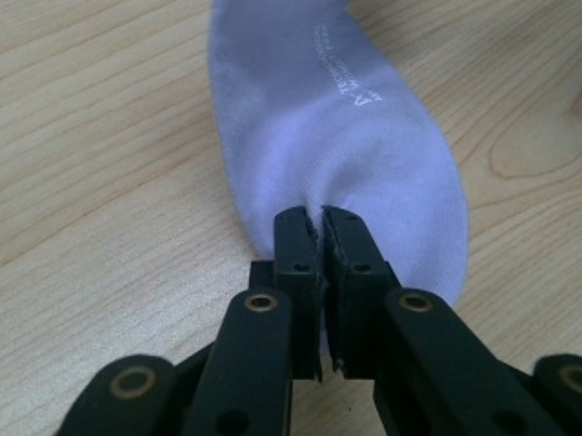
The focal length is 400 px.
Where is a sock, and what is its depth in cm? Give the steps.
Pixel: (331, 138)
Edge pixels: (224, 151), (450, 151)
Size in the image = 450 - 224 = 226 px
True size: about 6.3 cm
Depth = focal length * true size / size in the image = 400 * 6.3 / 226 = 11.2 cm
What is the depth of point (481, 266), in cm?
11.8
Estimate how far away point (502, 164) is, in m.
0.131
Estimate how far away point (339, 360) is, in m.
0.078
